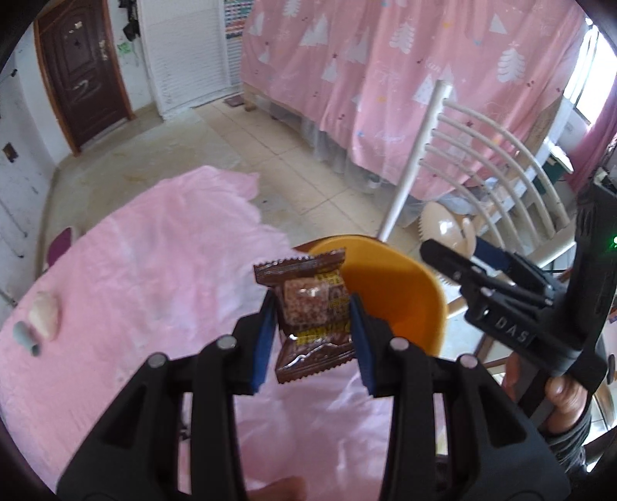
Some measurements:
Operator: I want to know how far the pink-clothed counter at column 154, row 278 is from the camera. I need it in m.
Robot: It's 0.169 metres away.
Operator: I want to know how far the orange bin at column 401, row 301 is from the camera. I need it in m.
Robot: It's 0.381 metres away.
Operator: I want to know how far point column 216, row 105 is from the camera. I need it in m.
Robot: It's 1.891 metres away.
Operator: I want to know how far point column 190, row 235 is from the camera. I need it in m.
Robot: It's 0.197 metres away.
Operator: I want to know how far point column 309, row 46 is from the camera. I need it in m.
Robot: It's 1.004 metres away.
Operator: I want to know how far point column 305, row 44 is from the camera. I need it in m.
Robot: It's 1.011 metres away.
